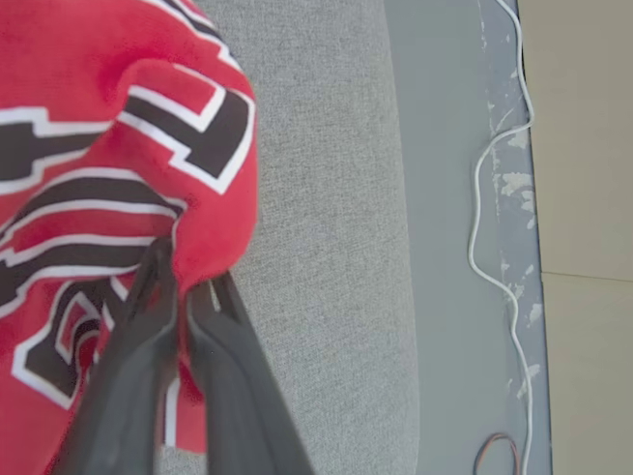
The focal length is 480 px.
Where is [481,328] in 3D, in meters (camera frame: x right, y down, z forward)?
(0.304, 0.170, 1.022)

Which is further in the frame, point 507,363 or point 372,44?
point 507,363

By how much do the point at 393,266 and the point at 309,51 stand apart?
12.6 centimetres

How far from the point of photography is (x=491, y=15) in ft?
3.230

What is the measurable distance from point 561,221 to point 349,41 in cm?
95.4

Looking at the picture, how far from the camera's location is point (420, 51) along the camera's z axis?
0.888 metres

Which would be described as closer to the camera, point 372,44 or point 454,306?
point 372,44

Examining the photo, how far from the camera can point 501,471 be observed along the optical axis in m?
1.087

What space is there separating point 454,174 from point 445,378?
37.6 cm

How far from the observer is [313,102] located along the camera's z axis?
230 millimetres

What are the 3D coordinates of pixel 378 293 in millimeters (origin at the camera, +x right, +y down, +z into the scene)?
(31, 30, 273)

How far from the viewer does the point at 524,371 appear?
3.614 ft

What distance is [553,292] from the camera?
44.06 inches

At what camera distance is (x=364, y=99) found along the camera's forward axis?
0.254 m

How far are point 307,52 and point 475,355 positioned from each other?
2.960 feet

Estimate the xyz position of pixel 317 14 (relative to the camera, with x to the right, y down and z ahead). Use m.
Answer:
(0.001, -0.107, 0.229)

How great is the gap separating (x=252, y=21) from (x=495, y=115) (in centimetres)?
89.3

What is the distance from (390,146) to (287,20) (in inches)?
3.59

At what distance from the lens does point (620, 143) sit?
0.981 meters

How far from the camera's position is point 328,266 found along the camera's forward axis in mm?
245
